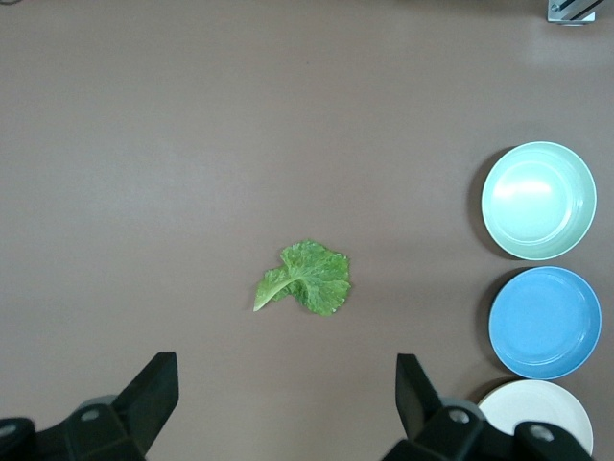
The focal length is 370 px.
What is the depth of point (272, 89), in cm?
61.7
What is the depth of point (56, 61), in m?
0.602
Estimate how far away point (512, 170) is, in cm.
63.1
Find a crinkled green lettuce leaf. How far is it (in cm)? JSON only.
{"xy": [314, 273], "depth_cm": 62.8}
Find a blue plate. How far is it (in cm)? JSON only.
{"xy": [544, 327], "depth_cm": 65.3}
